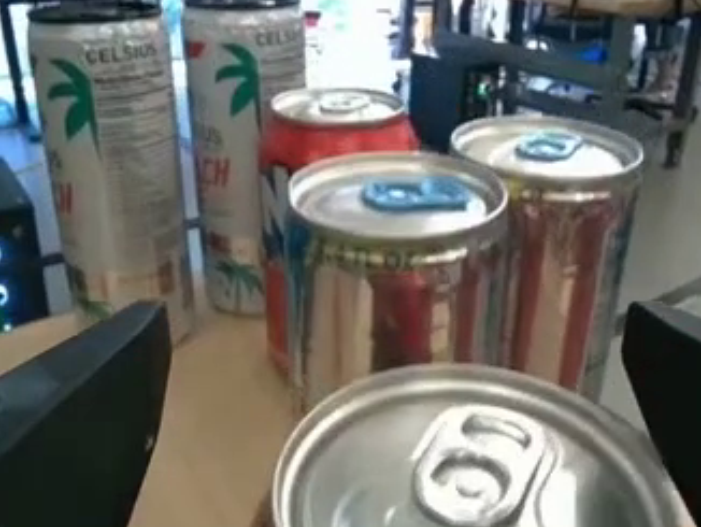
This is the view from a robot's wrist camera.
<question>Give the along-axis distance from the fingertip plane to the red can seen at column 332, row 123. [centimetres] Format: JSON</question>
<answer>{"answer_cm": 15.9}</answer>
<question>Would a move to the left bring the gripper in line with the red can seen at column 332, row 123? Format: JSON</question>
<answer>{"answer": true}</answer>
